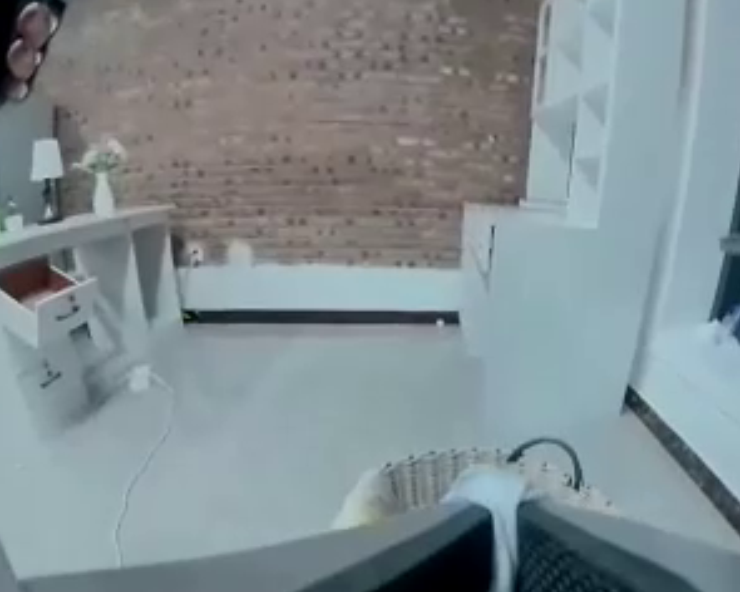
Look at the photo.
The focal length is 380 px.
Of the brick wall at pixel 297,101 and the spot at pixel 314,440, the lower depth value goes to the spot at pixel 314,440.
